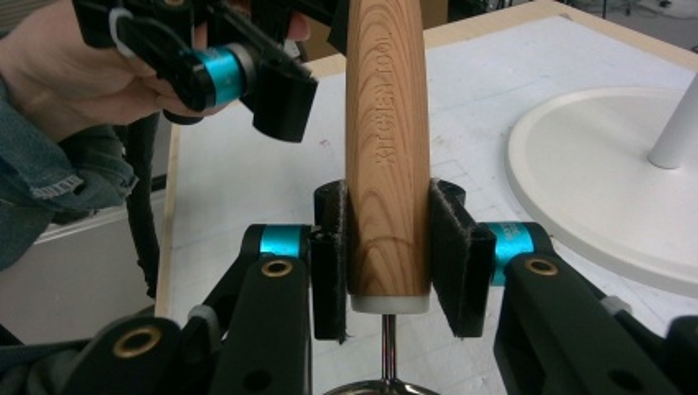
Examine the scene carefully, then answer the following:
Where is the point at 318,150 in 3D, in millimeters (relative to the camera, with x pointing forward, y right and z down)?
(340, -29, -43)

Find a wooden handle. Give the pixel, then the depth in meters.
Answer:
(387, 124), 0.085 meters

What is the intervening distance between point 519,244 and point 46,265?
4.940ft

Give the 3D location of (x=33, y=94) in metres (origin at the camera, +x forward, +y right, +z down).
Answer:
(0.182, -0.161, -0.052)

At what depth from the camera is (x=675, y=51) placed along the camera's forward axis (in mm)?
381

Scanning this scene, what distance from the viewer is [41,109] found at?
0.188 metres

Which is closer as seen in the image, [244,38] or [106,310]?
[244,38]

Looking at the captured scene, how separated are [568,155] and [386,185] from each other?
24.9 cm

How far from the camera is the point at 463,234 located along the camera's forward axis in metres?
0.072

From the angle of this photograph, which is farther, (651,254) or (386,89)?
(651,254)

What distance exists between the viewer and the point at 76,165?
22.1cm

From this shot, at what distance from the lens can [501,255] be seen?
7.5 centimetres

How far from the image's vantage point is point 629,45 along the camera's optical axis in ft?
1.306

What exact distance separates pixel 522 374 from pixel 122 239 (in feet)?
4.555

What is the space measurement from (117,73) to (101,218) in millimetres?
1381

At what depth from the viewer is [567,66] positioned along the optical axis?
1.255 feet

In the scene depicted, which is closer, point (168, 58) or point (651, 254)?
point (168, 58)

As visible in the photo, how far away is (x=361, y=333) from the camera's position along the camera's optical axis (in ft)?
0.690
